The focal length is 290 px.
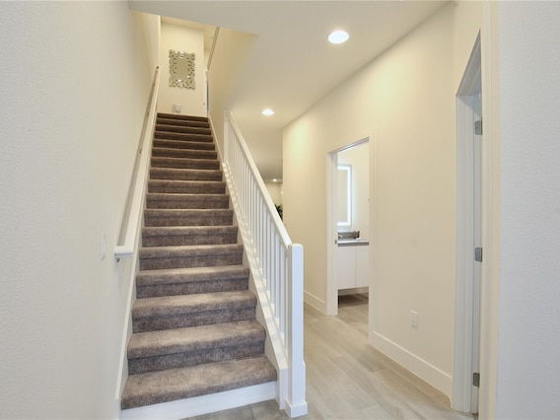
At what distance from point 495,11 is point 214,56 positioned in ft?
13.8

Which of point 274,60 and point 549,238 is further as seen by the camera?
point 274,60

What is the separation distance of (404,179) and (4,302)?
8.06 feet

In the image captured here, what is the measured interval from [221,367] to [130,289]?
0.87 metres

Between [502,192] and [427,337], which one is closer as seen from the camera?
[502,192]

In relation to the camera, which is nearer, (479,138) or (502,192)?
(502,192)

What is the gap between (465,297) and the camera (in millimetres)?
1824

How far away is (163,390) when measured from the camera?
1.76m

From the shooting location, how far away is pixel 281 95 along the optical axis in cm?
360

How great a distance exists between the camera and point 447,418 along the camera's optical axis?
1.78 meters

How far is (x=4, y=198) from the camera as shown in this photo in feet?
2.15

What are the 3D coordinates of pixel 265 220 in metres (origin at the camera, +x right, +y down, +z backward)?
(-0.12, 0.08, -2.32)

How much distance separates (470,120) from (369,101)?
1.15 m

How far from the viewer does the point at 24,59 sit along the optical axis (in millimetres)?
746

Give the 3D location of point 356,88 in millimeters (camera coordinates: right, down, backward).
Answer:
(792, -1264, -3031)

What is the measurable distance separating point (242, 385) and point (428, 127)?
2218 millimetres

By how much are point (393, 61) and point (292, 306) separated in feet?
7.21

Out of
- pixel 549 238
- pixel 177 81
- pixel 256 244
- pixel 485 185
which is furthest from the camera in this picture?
pixel 177 81

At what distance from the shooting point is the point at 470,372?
1825mm

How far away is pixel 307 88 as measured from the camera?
3.41 m

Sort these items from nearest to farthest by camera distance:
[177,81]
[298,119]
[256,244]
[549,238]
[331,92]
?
[549,238], [256,244], [331,92], [298,119], [177,81]

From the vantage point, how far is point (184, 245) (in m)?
2.94

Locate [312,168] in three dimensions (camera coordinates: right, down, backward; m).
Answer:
(0.44, -0.58, -4.01)
